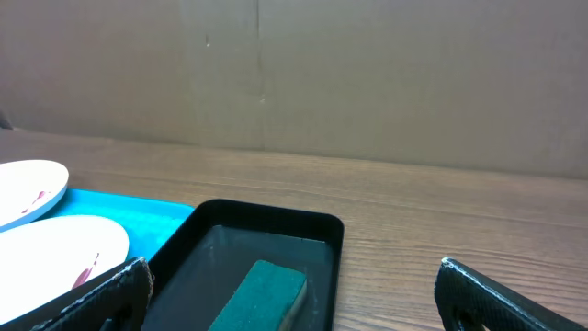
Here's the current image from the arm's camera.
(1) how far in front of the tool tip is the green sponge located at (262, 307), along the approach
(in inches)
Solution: 4.4
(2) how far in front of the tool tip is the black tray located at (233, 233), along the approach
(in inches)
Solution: 9.8
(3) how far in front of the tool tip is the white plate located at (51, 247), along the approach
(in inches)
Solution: 8.4
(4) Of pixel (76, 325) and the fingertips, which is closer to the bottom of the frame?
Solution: pixel (76, 325)
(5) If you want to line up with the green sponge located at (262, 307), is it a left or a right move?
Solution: left
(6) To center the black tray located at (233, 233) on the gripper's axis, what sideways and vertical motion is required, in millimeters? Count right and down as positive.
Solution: (-78, 176)
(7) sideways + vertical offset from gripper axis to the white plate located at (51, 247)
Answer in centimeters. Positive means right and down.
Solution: (-29.5, 17.2)
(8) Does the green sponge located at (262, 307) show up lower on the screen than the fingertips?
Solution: yes
